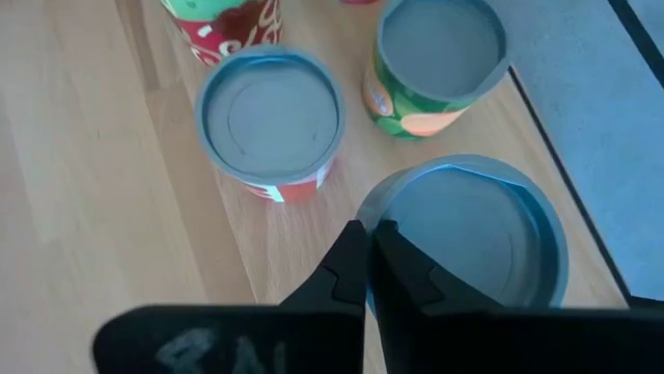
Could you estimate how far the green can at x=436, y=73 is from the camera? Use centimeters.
approximately 15.9 centimeters
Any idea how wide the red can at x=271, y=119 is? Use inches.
approximately 2.6 inches
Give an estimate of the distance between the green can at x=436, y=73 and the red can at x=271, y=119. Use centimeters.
approximately 8.1 centimeters
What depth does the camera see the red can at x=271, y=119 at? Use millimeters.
approximately 150 millimeters
